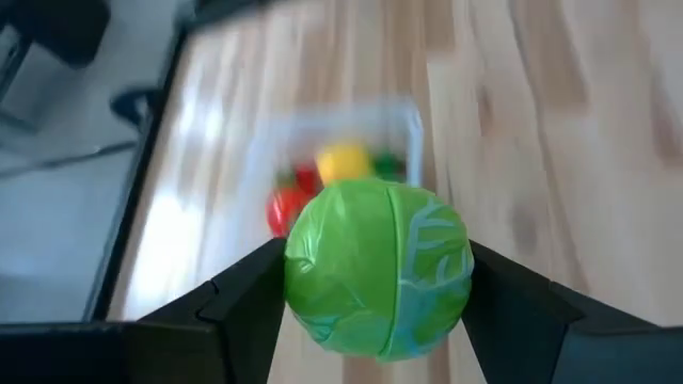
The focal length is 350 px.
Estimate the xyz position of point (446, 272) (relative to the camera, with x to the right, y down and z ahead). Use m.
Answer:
(0.024, 0.018, 0.082)

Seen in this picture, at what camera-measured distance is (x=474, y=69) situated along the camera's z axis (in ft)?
1.157

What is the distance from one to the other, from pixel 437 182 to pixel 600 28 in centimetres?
20.8

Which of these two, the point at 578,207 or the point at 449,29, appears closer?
the point at 578,207

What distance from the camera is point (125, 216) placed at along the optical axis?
47.7 cm

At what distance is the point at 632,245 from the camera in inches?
9.61

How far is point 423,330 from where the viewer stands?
0.268ft

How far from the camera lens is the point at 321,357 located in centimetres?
30.2

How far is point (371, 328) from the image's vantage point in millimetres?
80

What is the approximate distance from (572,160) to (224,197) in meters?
0.366

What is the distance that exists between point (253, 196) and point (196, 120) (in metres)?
0.190

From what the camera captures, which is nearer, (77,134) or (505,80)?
(505,80)

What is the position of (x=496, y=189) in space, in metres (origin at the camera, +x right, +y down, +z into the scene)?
(0.131, -0.005, 0.297)

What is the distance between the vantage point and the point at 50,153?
2.416 meters

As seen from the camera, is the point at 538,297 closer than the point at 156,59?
Yes

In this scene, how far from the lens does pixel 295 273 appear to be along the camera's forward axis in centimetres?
8.7

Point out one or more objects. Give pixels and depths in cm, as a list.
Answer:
- shiny green veined plastic ball (377, 266): 7.9 cm

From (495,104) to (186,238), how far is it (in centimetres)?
38.1
